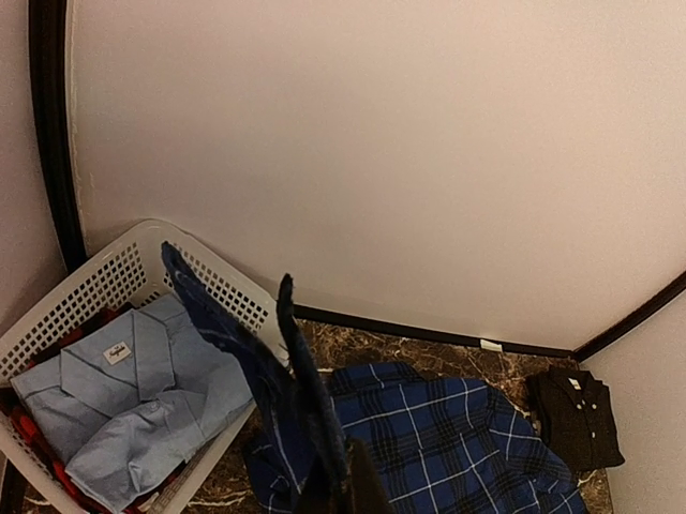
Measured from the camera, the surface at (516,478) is 514 mm away.
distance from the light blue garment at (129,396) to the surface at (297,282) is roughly 306 mm
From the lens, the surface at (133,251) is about 440 mm away.
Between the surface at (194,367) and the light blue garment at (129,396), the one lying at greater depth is the surface at (194,367).
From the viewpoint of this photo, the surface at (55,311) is 340 mm away.
